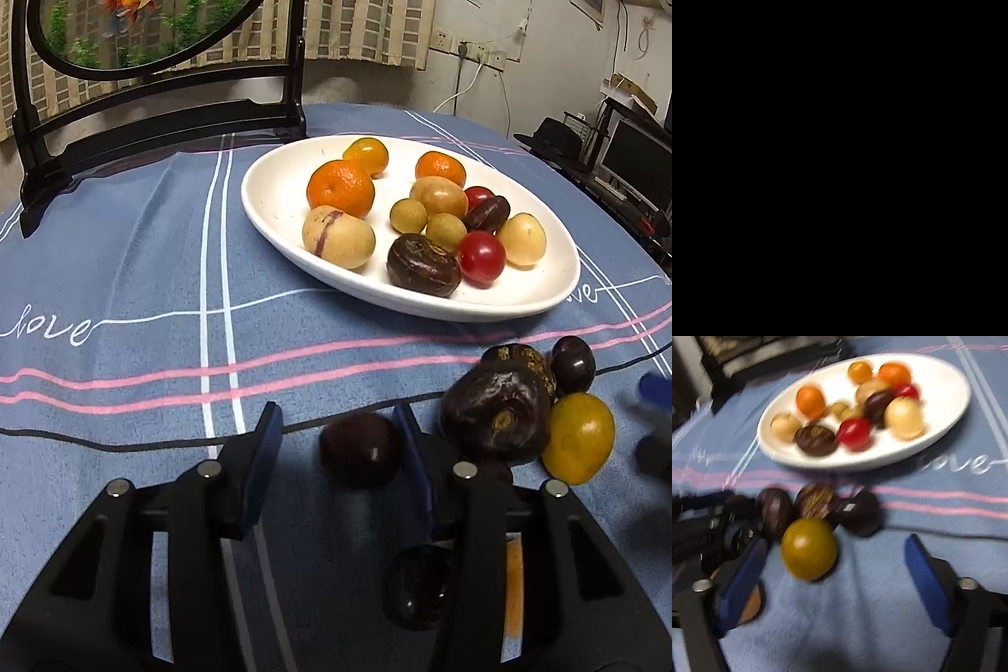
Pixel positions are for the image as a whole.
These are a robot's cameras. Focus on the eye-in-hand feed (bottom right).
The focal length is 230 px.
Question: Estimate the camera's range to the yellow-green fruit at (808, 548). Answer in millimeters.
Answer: 138 mm

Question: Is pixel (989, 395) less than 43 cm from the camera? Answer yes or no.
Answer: Yes

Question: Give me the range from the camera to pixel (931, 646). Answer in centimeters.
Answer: 10.3 cm

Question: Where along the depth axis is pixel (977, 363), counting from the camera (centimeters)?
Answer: 25.0 cm

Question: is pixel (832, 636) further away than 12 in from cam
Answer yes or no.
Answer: No

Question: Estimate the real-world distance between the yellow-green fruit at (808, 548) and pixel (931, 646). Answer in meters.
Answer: 0.095 m

